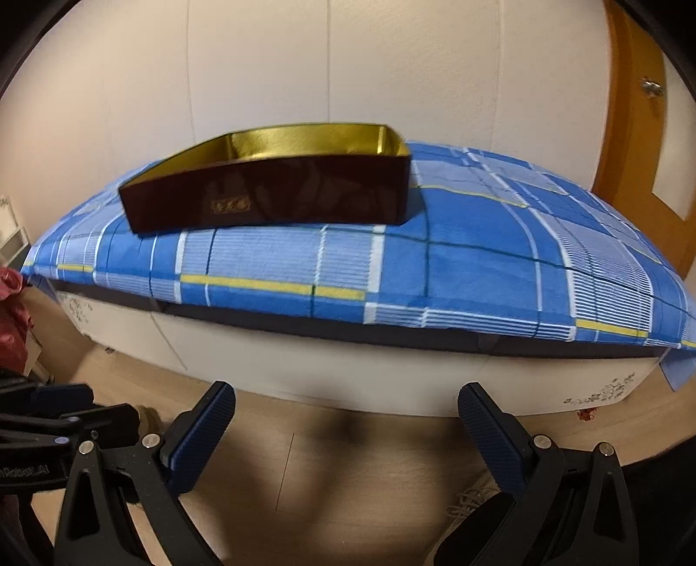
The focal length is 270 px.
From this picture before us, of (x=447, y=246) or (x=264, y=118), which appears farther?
(x=264, y=118)

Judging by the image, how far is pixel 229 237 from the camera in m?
0.20

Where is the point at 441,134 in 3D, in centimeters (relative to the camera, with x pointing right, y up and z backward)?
(24.3, 42.4, -55.1)

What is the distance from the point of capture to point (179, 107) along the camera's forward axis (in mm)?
534

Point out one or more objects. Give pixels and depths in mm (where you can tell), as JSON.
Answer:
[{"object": "blue plaid cloth", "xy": [478, 261], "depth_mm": 190}, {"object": "low white cabinet", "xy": [348, 370]}]

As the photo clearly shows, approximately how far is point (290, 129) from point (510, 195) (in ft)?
1.21

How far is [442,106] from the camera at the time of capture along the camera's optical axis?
497mm

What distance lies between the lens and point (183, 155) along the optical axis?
0.879ft

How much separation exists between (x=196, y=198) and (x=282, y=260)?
93 mm

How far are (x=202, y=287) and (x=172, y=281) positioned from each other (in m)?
0.04

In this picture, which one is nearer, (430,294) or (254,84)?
(430,294)

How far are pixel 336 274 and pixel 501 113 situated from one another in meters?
0.67

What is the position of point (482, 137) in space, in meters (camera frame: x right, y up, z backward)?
(0.352, 0.424, -0.527)

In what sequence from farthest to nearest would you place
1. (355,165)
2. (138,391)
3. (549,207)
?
(138,391) > (549,207) > (355,165)

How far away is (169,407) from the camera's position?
17.58 inches

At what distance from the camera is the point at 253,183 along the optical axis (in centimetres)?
17.7

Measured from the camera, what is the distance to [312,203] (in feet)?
0.62

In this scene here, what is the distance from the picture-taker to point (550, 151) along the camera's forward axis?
488 mm
